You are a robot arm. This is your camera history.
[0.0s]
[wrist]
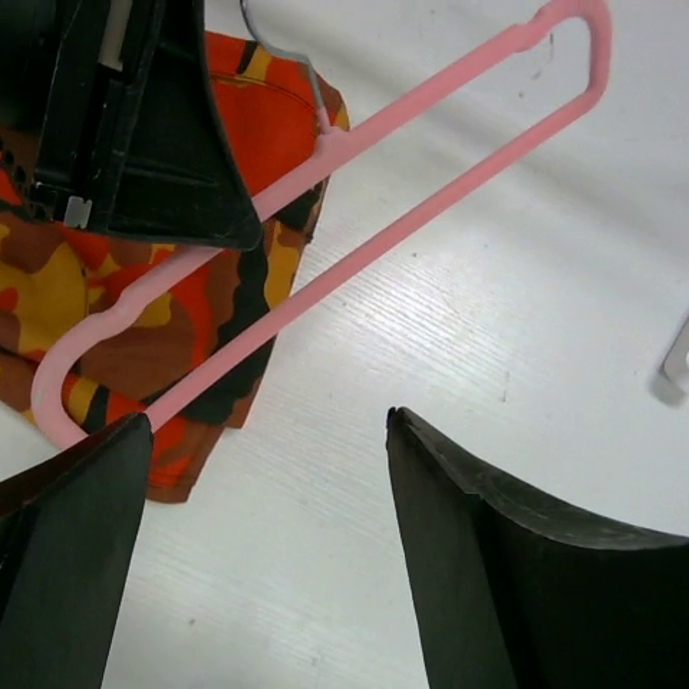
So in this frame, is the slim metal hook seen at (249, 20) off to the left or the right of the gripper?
left

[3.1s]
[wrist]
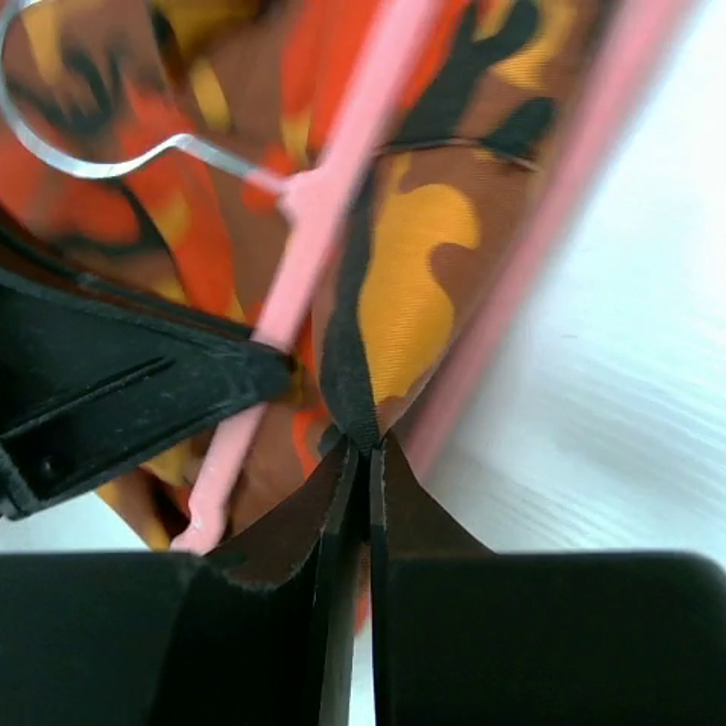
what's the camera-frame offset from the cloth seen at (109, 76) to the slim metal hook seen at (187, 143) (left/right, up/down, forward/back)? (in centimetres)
right 4.0cm, down 3.6cm and back 1.5cm

